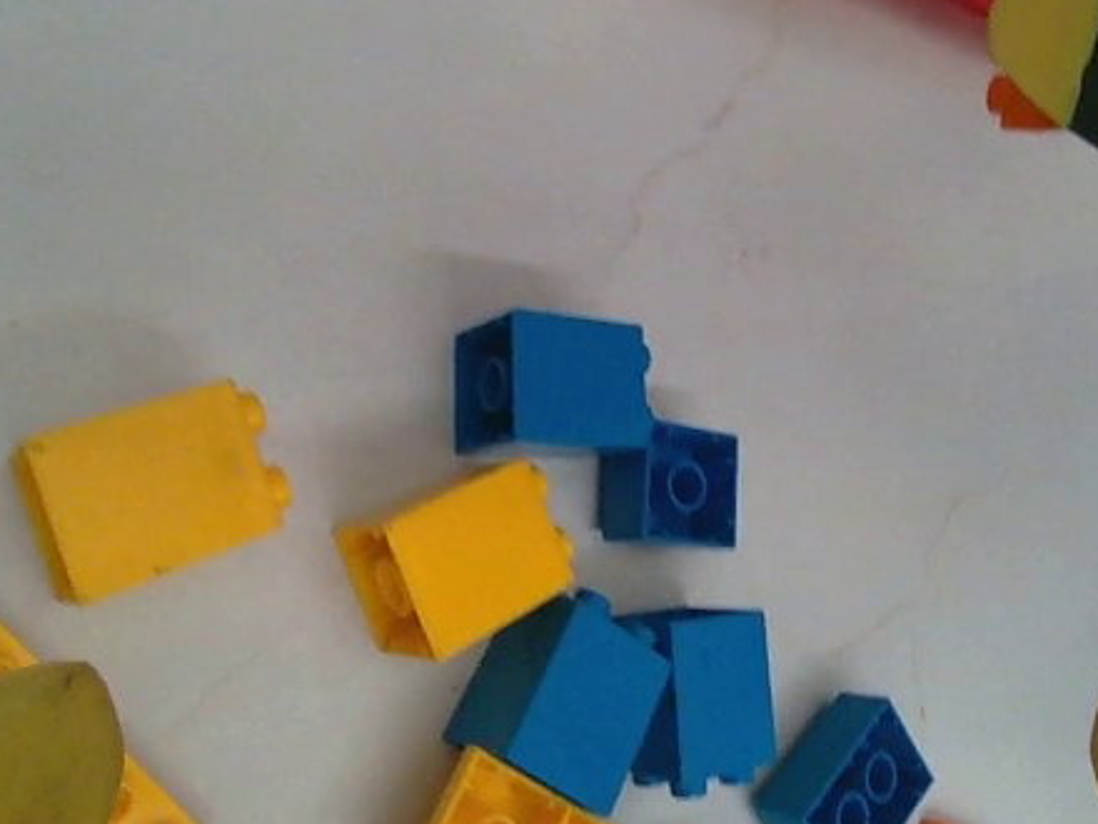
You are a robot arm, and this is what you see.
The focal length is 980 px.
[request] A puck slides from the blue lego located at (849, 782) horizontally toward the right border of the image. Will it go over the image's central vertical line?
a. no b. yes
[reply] a. no
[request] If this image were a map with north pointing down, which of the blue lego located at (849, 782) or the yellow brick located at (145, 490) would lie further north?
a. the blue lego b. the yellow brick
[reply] a. the blue lego
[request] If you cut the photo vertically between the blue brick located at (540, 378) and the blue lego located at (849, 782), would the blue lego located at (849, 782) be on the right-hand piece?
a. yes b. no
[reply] a. yes
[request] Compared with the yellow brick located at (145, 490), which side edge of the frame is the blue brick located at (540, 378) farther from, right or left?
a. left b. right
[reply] a. left
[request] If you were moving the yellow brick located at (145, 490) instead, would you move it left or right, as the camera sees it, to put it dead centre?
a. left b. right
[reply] b. right
